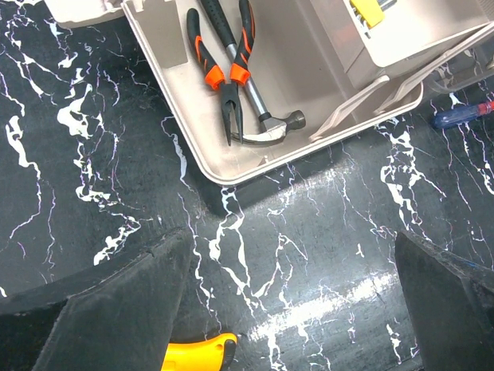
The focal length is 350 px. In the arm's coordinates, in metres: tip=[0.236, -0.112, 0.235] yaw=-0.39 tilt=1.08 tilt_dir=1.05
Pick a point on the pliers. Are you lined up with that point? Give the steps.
Pliers: at (215, 79)
Going straight down, the gripper lands at: (243, 250)
Error right in the image ≈ -0.037 m
Error up in the image ≈ 0.174 m
Image right, in the arm's axes = (cos(yaw), sin(yaw)) = (cos(-0.39), sin(-0.39)) = (0.925, -0.380)
Image up, in the arm's axes = (-sin(yaw), cos(yaw)) = (0.380, 0.925)
Move = error right × image right + error up × image up = -0.037 × (0.925, -0.380) + 0.174 × (0.380, 0.925) = (0.032, 0.175) m
New position = tip + move = (0.236, -0.112) + (0.032, 0.175) = (0.268, 0.063) m
Distance to move = √(0.032² + 0.175²) = 0.178 m
Lined up (within 0.02 m)? 0.178 ≥ 0.02, so no
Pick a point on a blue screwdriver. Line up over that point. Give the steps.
Blue screwdriver: at (461, 115)
Going straight down, the gripper lands at: (243, 250)
Error right in the image ≈ 0.269 m
Error up in the image ≈ 0.171 m
Image right, in the arm's axes = (cos(yaw), sin(yaw)) = (cos(-0.39), sin(-0.39)) = (0.925, -0.380)
Image up, in the arm's axes = (-sin(yaw), cos(yaw)) = (0.380, 0.925)
Move = error right × image right + error up × image up = 0.269 × (0.925, -0.380) + 0.171 × (0.380, 0.925) = (0.314, 0.056) m
New position = tip + move = (0.236, -0.112) + (0.314, 0.056) = (0.550, -0.056) m
Distance to move = √(0.314² + 0.056²) = 0.319 m
Lined up before the move (within 0.02 m)? 0.319 ≥ 0.02, so no
